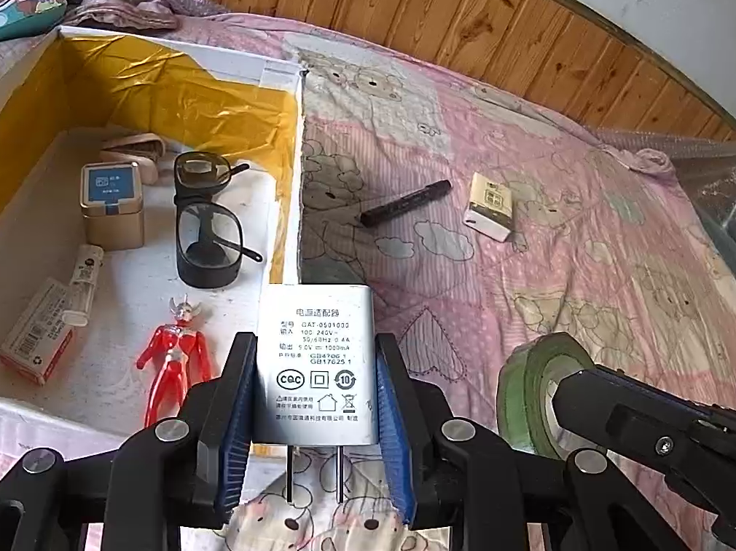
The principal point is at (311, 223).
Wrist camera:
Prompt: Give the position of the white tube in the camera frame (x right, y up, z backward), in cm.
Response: -16.0, -3.2, -28.2

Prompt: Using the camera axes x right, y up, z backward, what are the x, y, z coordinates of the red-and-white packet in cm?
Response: -17.9, -7.4, -24.3

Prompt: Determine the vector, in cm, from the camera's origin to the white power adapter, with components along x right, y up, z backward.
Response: 0.0, -3.3, -10.6

